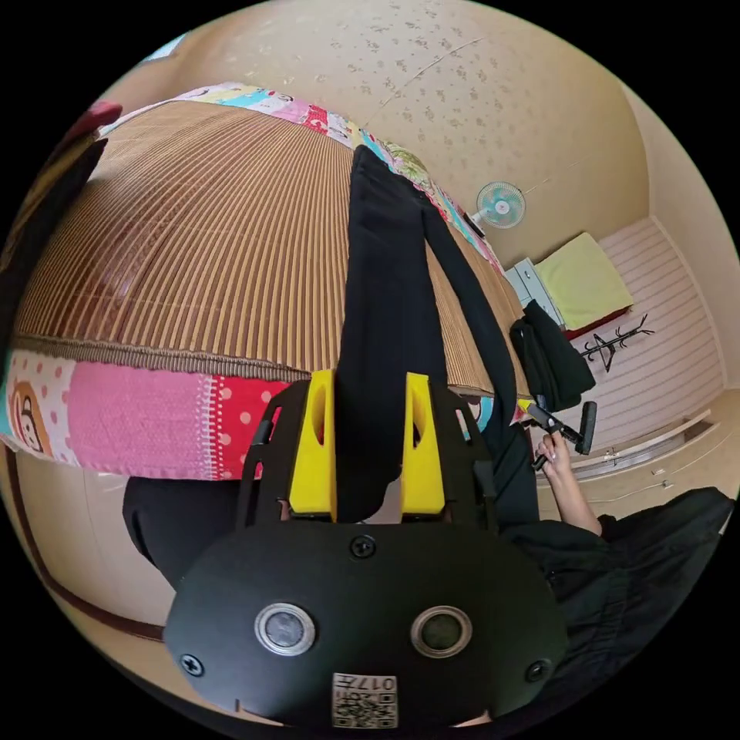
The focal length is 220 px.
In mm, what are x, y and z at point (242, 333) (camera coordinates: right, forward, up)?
(-113, 163, 37)

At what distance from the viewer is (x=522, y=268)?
81.87 inches

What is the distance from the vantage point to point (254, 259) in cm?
18.8

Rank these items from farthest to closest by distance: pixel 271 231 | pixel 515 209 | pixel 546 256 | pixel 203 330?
pixel 546 256
pixel 515 209
pixel 271 231
pixel 203 330

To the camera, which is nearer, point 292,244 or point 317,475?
point 317,475

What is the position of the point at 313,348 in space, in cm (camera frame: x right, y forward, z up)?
(-6.0, 20.5, 2.8)

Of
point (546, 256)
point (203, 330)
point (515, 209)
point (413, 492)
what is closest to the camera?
point (413, 492)

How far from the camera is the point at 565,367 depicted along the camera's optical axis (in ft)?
2.46

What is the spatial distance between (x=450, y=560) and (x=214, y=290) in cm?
23.2

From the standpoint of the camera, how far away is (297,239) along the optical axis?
0.768ft

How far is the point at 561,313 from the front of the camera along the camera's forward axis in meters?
1.93

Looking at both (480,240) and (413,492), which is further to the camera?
(480,240)

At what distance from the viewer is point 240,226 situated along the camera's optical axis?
7.28 inches

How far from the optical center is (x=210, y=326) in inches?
5.74

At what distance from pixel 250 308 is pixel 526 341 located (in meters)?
1.07

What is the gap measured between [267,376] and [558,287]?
3059 millimetres

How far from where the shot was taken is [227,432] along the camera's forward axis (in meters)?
0.14

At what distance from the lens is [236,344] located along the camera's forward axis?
0.16m

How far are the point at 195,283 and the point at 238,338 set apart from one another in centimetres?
6.9

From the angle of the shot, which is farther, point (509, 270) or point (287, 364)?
point (509, 270)

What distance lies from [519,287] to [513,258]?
356mm

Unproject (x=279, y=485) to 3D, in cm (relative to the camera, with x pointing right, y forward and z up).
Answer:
(-3.3, 6.5, -3.7)

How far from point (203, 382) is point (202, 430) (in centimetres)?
3.6
